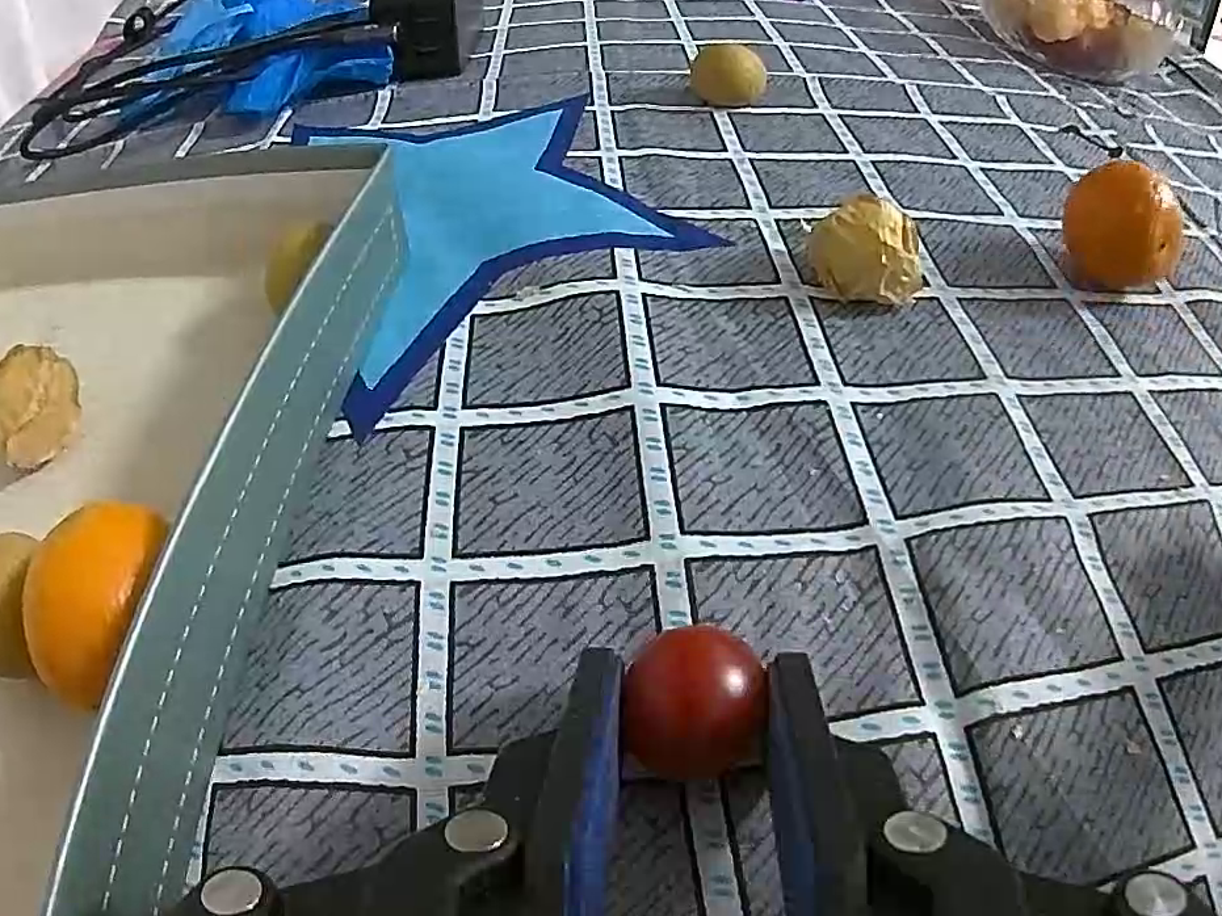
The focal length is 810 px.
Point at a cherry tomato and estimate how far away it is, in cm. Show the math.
Pixel: (697, 687)
Edges: (694, 625), (694, 777)
Span in pixels = 777 - 625 = 152 px
Real span ~ 2.2 cm
Depth = focal length * real span / span in pixels = 810 * 2.2 / 152 = 11.7 cm
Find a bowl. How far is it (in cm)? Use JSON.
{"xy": [1076, 36], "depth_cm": 33.7}
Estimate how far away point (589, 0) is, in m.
0.368
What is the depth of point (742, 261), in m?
0.208
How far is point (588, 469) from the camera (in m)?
0.158
